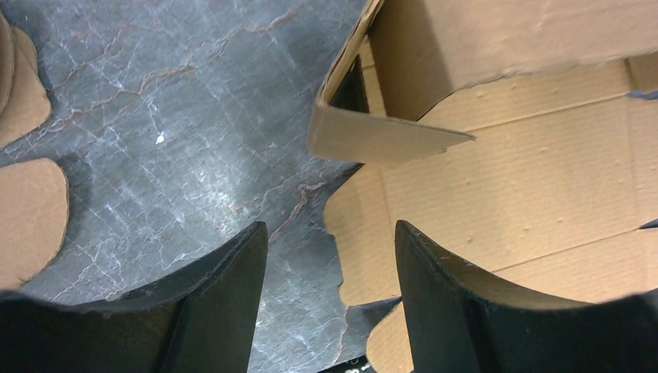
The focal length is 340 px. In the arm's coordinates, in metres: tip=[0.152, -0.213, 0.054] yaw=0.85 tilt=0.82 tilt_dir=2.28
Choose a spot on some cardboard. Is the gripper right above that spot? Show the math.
Cardboard: at (32, 180)
Spot straight below the gripper: (324, 222)
Offset right in the picture ≈ -0.137 m
Offset up in the picture ≈ 0.022 m
Picture right, in the arm's axes = (cos(yaw), sin(yaw)) = (cos(0.85), sin(0.85)) = (0.660, 0.751)
Picture up, in the arm's axes = (-sin(yaw), cos(yaw)) = (-0.751, 0.660)
Move = offset right × picture right + offset up × picture up = -0.137 × (0.660, 0.751) + 0.022 × (-0.751, 0.660) = (-0.107, -0.088) m
Goal = tip + move = (0.152, -0.213) + (-0.107, -0.088) = (0.045, -0.301) m
Length of the move = √((-0.107)² + (-0.088)²) = 0.139 m
Lined up (within 0.02 m)? 0.139 ≥ 0.02, so no
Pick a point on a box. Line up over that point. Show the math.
Box: at (506, 75)
Spot straight below the gripper: (324, 222)
Offset right in the picture ≈ 0.043 m
Offset up in the picture ≈ 0.054 m
Picture right, in the arm's axes = (cos(yaw), sin(yaw)) = (cos(0.85), sin(0.85)) = (0.660, 0.751)
Picture up, in the arm's axes = (-sin(yaw), cos(yaw)) = (-0.751, 0.660)
Move = offset right × picture right + offset up × picture up = 0.043 × (0.660, 0.751) + 0.054 × (-0.751, 0.660) = (-0.012, 0.068) m
Goal = tip + move = (0.152, -0.213) + (-0.012, 0.068) = (0.140, -0.145) m
Length of the move = √((-0.012)² + 0.068²) = 0.069 m
Already lined up (within 0.02 m)? 0.069 ≥ 0.02, so no
